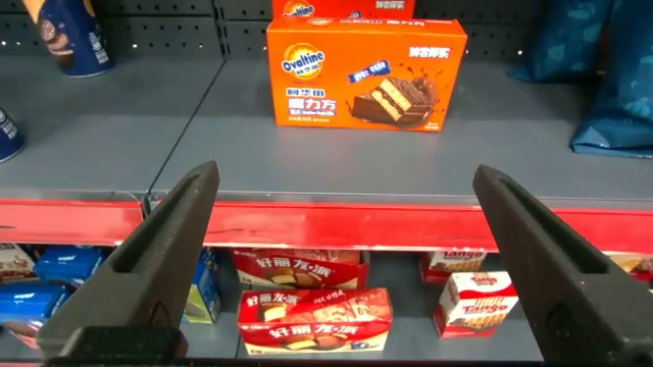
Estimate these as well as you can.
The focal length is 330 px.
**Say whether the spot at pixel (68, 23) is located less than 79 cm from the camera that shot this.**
Yes.

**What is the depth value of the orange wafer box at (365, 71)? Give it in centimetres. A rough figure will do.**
About 33 cm from the camera.

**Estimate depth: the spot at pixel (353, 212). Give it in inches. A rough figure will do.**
Looks like 11 in.

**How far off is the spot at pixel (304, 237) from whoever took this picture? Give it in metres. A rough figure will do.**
The spot at pixel (304, 237) sits about 0.30 m away.

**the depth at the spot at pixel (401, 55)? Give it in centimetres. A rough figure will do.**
The camera is 32 cm from the spot at pixel (401, 55).

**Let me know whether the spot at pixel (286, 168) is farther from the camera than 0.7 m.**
No.

